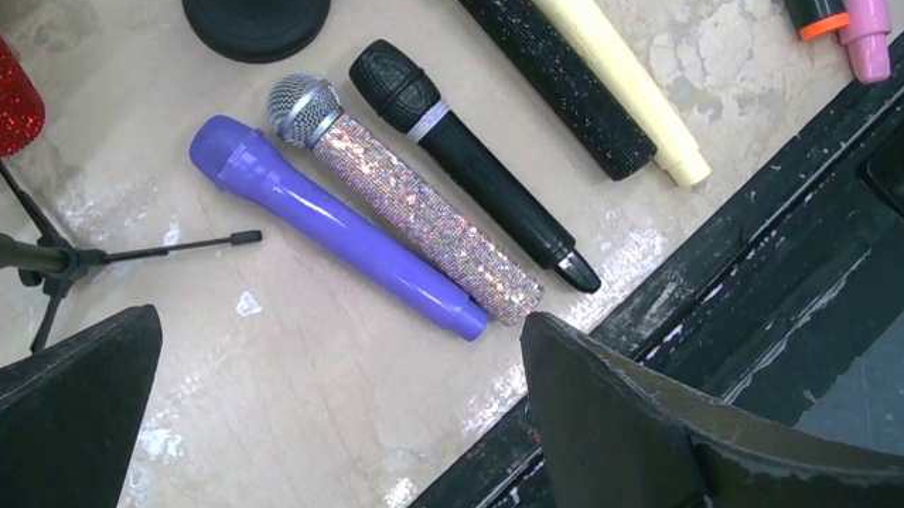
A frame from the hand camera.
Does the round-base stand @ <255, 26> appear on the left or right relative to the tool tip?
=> left
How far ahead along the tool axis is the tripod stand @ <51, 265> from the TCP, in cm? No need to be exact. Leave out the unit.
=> 14
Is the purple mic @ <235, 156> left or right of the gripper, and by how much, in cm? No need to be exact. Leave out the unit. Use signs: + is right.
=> -8
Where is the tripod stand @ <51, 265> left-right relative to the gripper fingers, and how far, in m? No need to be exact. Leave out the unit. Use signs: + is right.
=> -0.18
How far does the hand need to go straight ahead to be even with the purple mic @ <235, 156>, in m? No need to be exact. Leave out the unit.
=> 0.21
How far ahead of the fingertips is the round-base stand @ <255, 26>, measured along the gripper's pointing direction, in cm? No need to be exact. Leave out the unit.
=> 32
